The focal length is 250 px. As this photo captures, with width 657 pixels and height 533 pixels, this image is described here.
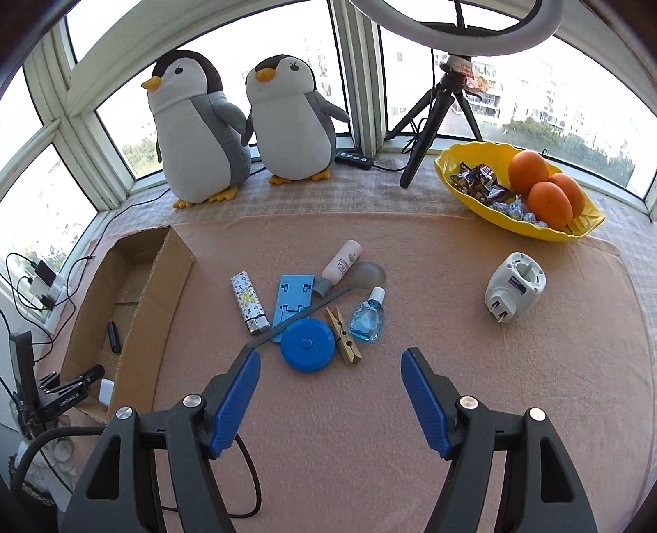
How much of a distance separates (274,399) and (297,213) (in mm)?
243

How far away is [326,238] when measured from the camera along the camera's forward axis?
31.2cm

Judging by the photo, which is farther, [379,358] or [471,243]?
[471,243]

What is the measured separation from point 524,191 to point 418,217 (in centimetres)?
19.2

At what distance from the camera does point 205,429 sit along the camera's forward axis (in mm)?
63

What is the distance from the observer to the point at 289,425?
7.79 inches

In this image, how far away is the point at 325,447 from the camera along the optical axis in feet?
0.603

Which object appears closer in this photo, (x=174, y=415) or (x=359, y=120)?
(x=174, y=415)

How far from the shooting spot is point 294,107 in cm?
29.0

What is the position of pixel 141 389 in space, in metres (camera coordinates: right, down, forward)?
(-0.206, 0.114, 0.203)

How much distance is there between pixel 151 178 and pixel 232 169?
0.373 m

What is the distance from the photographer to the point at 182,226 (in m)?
0.386

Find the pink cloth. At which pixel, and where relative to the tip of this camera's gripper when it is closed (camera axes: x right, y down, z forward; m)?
[451,369], offset (0.109, 0.040, 0.074)

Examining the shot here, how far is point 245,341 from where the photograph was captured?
25.0 centimetres

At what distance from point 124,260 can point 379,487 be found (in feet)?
1.578

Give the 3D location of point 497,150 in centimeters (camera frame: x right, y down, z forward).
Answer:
(28.3, -22.8, 31.6)

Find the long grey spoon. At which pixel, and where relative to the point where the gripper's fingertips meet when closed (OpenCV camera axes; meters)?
(328, 294), offset (-0.002, -0.026, 0.128)

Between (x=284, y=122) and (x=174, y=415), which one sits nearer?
(x=174, y=415)

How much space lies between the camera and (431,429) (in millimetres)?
70

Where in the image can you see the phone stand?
[294,301]
